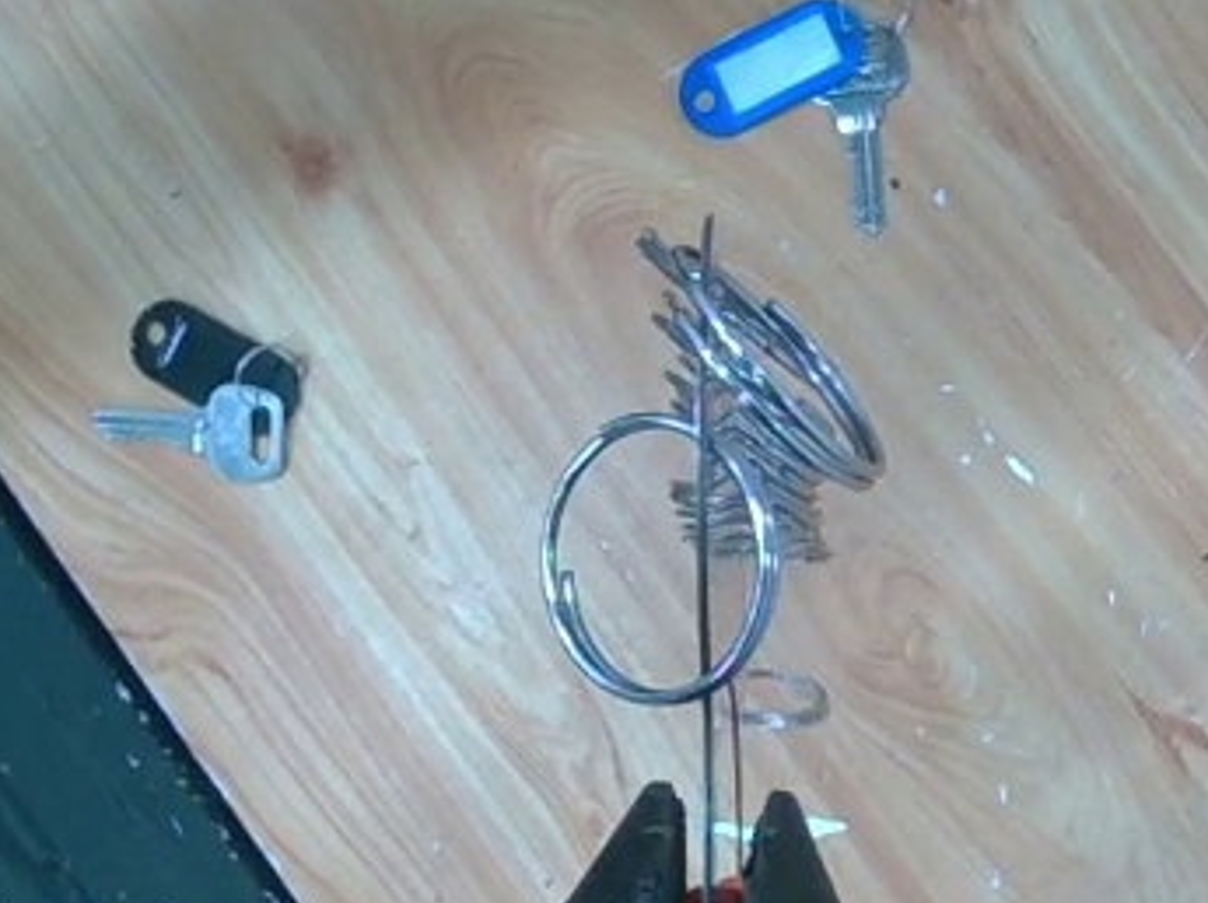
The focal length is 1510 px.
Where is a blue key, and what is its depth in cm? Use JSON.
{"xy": [782, 61], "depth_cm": 37.3}
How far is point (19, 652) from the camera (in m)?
0.390
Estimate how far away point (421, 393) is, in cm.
38.4
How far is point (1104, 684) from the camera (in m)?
0.366
